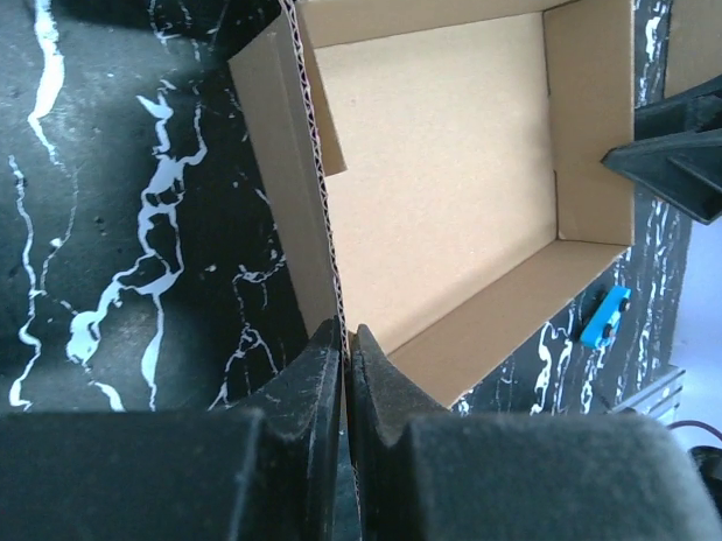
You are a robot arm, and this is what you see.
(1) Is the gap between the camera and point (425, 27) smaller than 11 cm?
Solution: no
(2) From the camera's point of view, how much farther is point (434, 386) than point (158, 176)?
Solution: roughly 7.2 cm
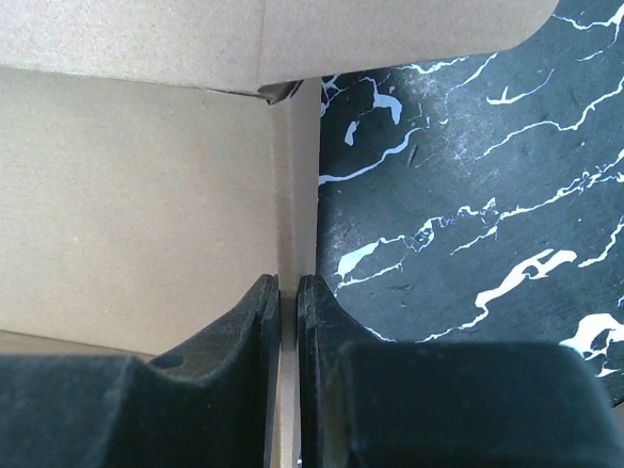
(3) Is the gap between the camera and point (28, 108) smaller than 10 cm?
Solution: no
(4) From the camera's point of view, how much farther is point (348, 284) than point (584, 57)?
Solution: roughly 5.8 cm
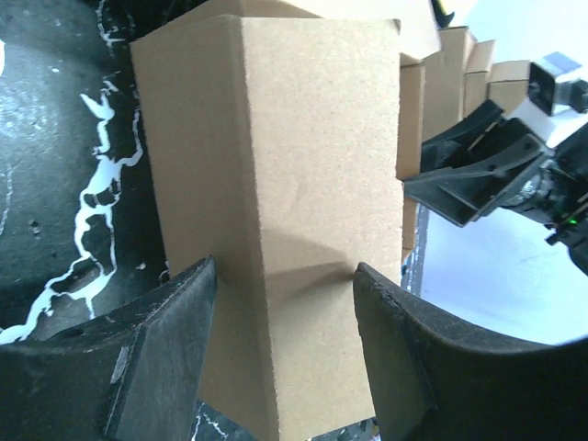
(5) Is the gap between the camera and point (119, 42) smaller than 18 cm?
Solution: yes
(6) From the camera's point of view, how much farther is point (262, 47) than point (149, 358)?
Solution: roughly 3.9 cm
